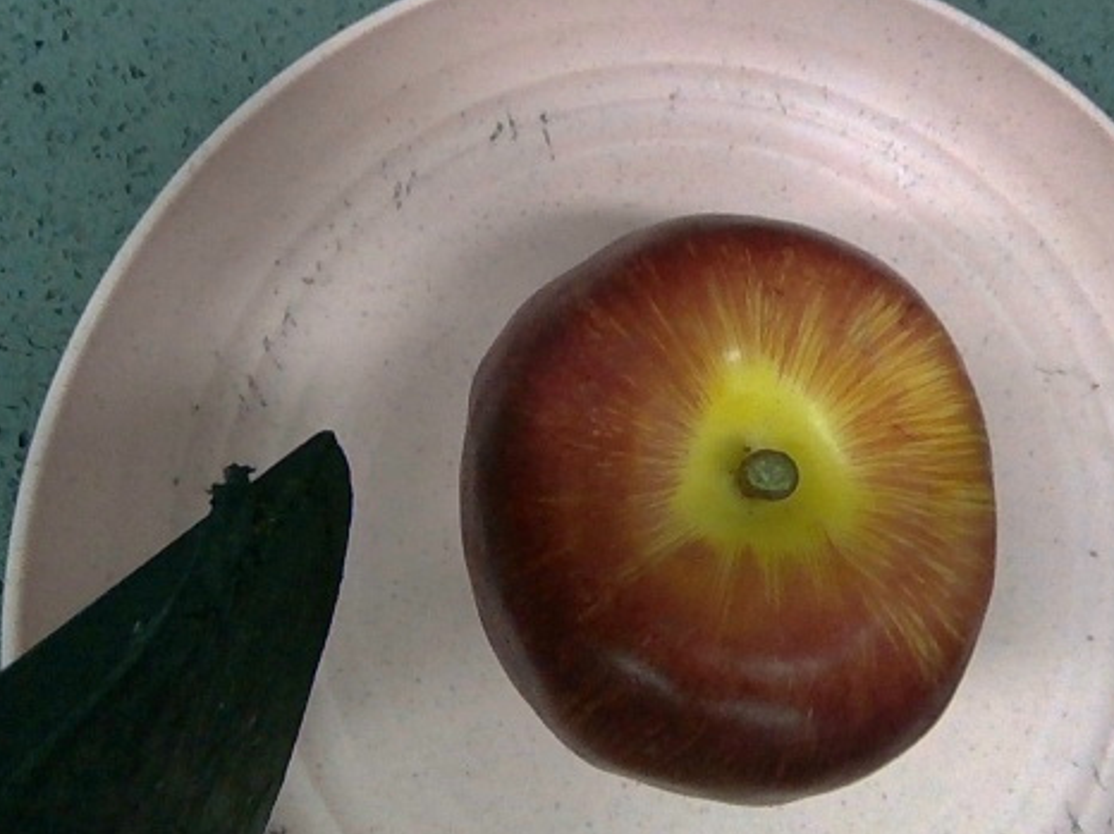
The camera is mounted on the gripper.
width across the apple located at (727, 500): 7 cm.
